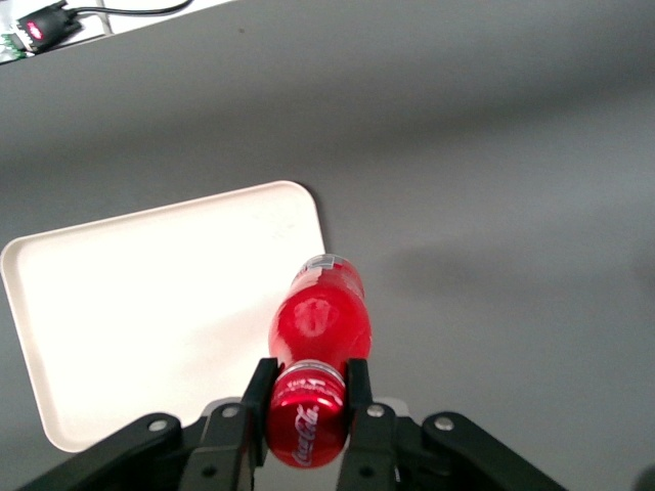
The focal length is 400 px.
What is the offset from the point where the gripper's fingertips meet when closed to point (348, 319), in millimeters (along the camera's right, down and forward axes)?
(17, -23, 10)

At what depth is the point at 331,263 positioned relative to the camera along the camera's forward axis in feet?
0.755

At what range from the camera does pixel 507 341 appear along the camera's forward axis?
43.6 cm

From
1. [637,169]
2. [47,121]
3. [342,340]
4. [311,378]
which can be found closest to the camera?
[311,378]

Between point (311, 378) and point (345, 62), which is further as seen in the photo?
point (345, 62)

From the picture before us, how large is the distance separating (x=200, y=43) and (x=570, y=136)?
411 mm

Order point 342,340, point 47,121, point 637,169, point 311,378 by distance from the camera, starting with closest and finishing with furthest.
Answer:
1. point 311,378
2. point 342,340
3. point 637,169
4. point 47,121

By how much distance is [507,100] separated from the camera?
41.5 cm

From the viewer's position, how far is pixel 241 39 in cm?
42.4

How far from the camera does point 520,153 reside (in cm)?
41.9

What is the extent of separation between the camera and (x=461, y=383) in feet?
1.450

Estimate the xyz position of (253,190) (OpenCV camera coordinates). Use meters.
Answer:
(-0.087, -0.061, 0.434)

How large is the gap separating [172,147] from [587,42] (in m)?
0.457

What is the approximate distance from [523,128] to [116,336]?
511 millimetres

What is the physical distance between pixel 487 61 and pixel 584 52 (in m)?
0.100

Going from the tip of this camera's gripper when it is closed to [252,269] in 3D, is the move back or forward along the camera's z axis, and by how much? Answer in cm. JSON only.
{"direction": "forward", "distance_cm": 28.6}

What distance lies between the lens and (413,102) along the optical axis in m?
0.420

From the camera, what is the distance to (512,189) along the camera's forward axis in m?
0.422

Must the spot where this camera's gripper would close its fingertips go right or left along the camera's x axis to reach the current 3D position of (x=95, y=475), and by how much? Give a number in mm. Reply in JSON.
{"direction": "left", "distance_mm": 43}

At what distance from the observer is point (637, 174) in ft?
1.359

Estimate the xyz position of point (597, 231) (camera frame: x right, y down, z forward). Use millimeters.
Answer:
(286, -16, 421)

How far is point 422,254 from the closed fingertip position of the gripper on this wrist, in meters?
0.301

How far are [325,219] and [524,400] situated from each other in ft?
0.991

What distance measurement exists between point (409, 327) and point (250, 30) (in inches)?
14.54

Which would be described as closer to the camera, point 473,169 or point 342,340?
point 342,340

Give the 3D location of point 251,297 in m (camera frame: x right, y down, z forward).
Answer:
(-0.091, 0.057, 0.443)
